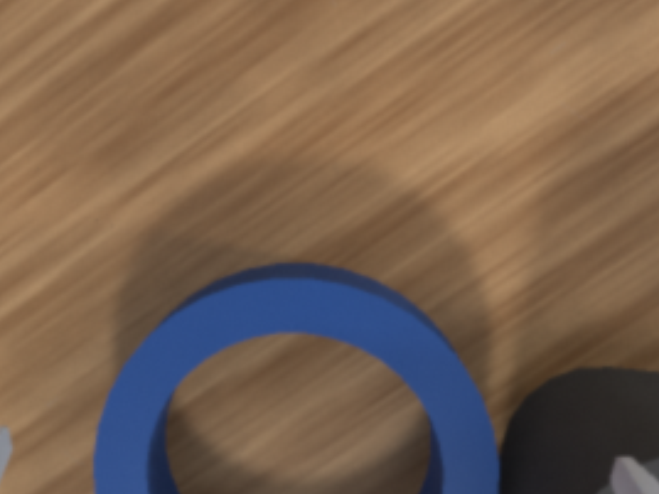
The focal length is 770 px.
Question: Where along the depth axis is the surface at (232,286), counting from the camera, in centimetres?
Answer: 19.2 centimetres

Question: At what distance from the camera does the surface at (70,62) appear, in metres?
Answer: 0.206 metres

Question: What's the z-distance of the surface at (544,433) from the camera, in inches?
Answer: 7.8 inches

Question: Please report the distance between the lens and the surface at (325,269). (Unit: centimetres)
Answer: 20.8 centimetres

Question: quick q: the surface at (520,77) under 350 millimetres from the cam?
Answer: Yes

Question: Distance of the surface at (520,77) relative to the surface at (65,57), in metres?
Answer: 0.123 metres

